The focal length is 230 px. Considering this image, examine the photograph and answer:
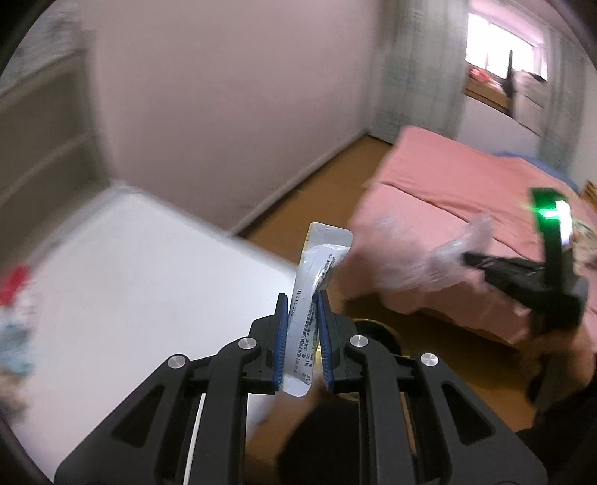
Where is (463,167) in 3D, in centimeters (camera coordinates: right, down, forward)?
(111.4, -50.8, 120.1)

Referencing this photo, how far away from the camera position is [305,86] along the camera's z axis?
3.594 feet

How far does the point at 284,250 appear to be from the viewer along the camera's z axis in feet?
3.86

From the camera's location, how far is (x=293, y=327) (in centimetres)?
11.3

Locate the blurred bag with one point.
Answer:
[429, 265]

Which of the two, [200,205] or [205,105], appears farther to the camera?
[200,205]

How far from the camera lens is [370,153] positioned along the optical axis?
2.31m

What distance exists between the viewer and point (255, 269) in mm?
241

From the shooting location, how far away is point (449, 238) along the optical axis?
649 mm

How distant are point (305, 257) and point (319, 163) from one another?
1.71 meters

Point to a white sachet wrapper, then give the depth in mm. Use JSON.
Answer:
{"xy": [317, 287], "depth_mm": 124}

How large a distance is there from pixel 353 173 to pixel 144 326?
1.95m

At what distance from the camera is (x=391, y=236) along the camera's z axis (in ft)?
2.00

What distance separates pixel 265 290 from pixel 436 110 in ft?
9.52

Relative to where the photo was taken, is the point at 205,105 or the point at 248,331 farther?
the point at 205,105

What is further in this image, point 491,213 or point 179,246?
point 491,213

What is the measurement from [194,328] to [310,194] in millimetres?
1471

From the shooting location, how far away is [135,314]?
0.19m

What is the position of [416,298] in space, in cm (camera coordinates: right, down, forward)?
(36.5, 17.5, 63.6)
